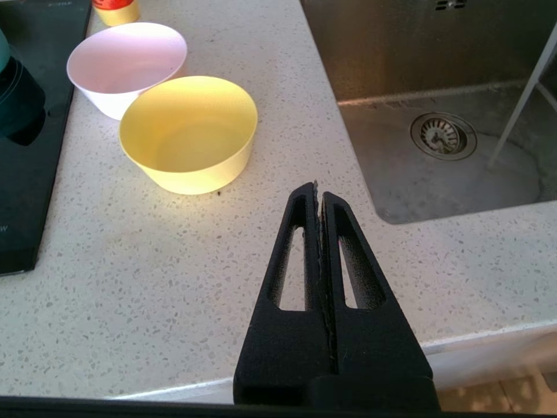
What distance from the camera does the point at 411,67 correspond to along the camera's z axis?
0.668 m

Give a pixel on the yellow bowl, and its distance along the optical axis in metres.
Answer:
(189, 134), 0.368 metres

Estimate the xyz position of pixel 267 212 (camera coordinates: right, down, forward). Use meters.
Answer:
(-0.009, 0.003, 0.319)

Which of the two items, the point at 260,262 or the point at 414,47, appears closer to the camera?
the point at 260,262

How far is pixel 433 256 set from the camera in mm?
290

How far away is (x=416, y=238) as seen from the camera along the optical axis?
0.299m

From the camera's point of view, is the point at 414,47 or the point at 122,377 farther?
the point at 414,47

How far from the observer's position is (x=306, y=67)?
41.6 cm

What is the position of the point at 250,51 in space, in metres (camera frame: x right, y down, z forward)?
(-0.032, -0.180, 0.433)

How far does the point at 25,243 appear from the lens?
0.313 m

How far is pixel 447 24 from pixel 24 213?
650 mm

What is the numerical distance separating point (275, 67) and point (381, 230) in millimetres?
224

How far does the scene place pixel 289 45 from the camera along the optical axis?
1.440 feet

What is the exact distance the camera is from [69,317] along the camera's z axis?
0.925 feet

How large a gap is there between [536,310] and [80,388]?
1.052ft

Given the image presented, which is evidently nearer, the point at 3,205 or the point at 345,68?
the point at 3,205

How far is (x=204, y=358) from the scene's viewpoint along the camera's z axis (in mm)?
261

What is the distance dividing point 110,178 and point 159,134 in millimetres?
62
